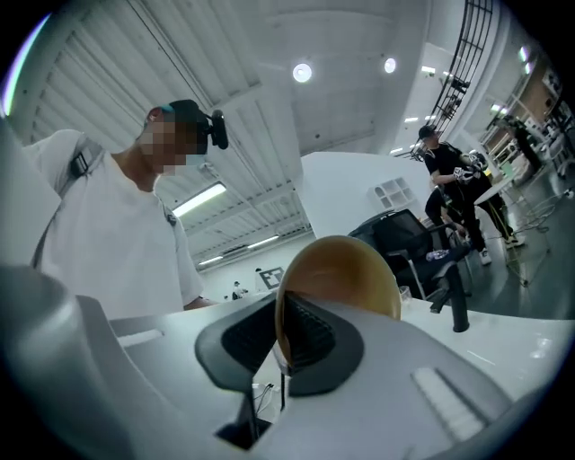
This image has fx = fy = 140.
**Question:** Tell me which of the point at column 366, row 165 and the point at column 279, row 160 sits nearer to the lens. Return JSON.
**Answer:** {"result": "point at column 279, row 160"}

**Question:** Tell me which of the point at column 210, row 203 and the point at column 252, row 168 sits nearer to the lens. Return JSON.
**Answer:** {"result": "point at column 252, row 168"}

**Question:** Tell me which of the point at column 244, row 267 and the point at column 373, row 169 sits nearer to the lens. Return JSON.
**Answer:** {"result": "point at column 373, row 169"}

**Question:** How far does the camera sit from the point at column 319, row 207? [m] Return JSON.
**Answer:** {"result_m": 2.13}

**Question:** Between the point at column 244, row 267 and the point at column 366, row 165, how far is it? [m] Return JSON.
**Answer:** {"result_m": 5.71}

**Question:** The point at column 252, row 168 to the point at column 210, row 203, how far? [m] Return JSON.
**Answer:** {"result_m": 1.27}

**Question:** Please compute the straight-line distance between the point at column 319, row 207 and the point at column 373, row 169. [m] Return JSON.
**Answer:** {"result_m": 2.20}

